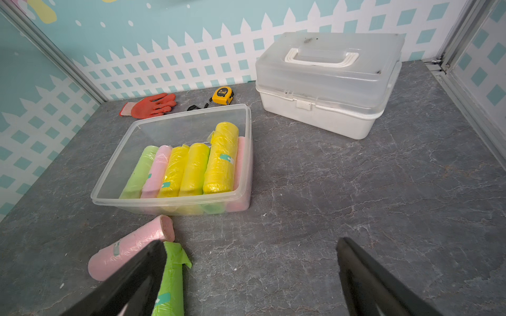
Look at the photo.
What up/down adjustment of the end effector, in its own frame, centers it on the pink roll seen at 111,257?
Down by 20 centimeters.
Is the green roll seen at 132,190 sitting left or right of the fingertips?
Left.
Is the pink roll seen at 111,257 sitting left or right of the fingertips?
Left.
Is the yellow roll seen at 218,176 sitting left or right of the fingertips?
Left.
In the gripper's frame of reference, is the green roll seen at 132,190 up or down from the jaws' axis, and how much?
Down by 14 centimeters.
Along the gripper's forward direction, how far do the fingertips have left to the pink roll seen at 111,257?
Approximately 13 centimeters.
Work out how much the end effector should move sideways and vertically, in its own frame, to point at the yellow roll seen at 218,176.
Left by 5 centimeters, then down by 7 centimeters.
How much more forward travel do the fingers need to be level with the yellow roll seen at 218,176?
Approximately 18 centimeters.
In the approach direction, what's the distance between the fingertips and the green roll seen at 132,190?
Approximately 24 centimeters.
